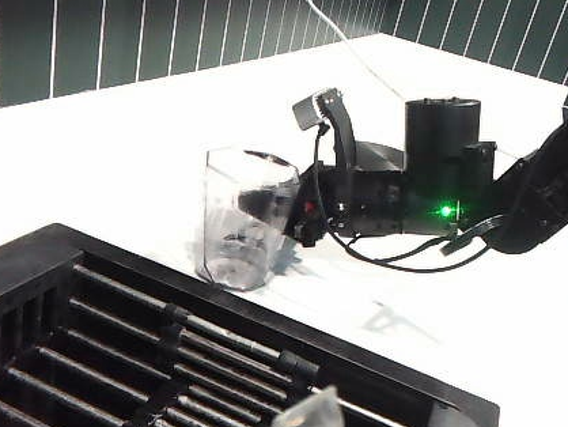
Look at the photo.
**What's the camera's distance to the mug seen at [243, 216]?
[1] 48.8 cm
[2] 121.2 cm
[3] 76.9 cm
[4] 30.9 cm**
1

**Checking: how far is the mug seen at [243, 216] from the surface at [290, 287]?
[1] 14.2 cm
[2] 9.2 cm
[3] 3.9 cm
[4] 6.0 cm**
2

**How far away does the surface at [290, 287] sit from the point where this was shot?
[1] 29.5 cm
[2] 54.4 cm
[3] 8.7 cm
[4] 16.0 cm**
2

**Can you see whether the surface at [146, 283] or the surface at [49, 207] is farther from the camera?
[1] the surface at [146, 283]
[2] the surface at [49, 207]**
2

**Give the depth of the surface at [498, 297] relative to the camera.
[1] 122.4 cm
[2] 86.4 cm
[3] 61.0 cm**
3

